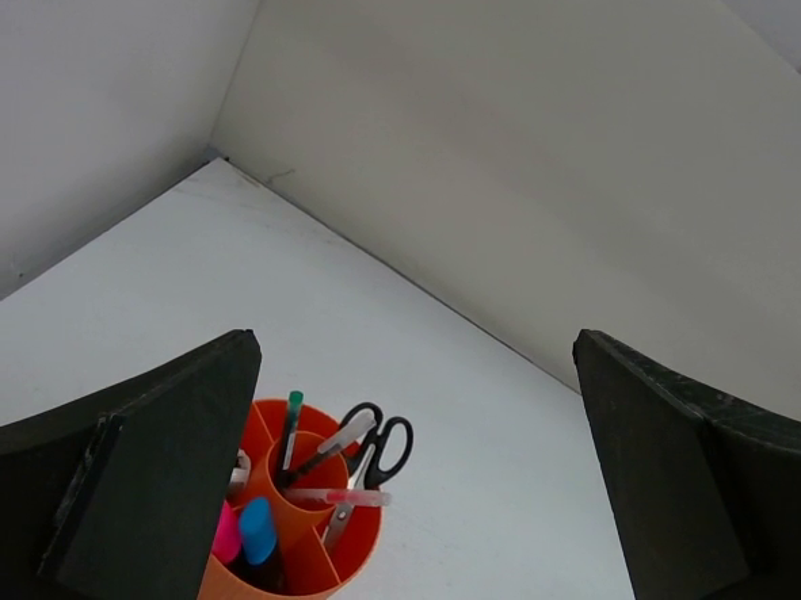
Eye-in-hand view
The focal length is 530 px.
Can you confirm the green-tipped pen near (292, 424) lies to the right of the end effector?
No.
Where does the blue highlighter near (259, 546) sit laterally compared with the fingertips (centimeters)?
Looks like 10.6 centimeters to the left.
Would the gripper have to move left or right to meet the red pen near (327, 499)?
Left, I think.
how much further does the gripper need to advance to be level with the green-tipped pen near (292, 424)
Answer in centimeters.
Still 7.2 centimeters.
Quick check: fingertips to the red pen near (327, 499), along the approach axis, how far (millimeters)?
30 millimeters ahead.
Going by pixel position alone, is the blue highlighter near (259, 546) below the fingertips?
Yes.
